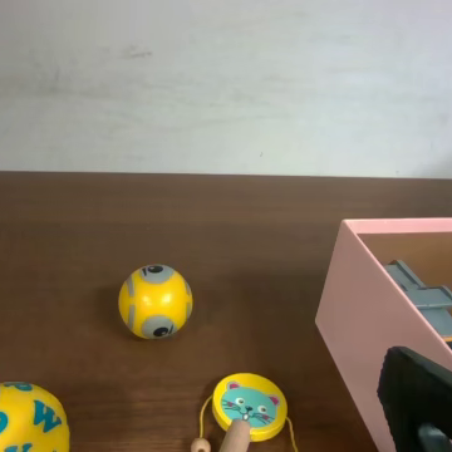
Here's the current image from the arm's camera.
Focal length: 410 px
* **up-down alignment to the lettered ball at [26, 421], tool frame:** 10.9 cm down
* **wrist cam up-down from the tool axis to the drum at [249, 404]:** 15.3 cm down
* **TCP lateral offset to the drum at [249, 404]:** 3.9 cm to the right
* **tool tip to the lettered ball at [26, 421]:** 15.4 cm
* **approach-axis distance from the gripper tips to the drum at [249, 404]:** 12.0 cm
